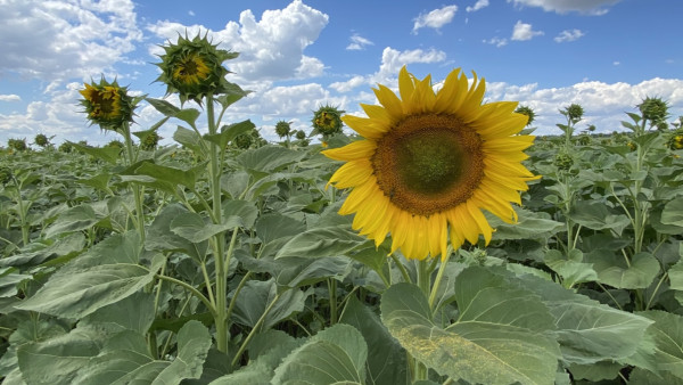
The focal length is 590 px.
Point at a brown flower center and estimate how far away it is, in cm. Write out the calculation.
Location: (428, 163)
Opposite edges: (375, 173), (482, 153)
Apparent size = sqrt((482 - 375)**2 + (173 - 153)**2) = 109 px
Physical size ~ 12.7 cm
Depth = focal length * physical size / apparent size = 590 * 12.7 / 109 = 68.7 cm
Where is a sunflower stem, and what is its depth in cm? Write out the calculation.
Location: (217, 237)
Opposite edges: (211, 96), (224, 351)
Apparent size = sqrt((224 - 211)**2 + (351 - 96)**2) = 255 px
Physical size ~ 37.4 cm
Depth = focal length * physical size / apparent size = 590 * 37.4 / 255 = 86.5 cm
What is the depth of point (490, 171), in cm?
68.8
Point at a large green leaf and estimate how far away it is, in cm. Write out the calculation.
Location: (90, 288)
Opposite edges: (15, 306), (163, 262)
Apparent size = sqrt((163 - 15)**2 + (306 - 262)**2) = 154 px
Physical size ~ 20.0 cm
Depth = focal length * physical size / apparent size = 590 * 20.0 / 154 = 76.6 cm
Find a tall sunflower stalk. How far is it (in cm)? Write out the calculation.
Location: (207, 91)
Opposite edges: (196, 37), (225, 351)
Apparent size = sqrt((225 - 196)**2 + (351 - 37)**2) = 315 px
Physical size ~ 46.9 cm
Depth = focal length * physical size / apparent size = 590 * 46.9 / 315 = 87.8 cm
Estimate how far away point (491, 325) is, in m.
0.597
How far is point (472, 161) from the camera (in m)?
0.690
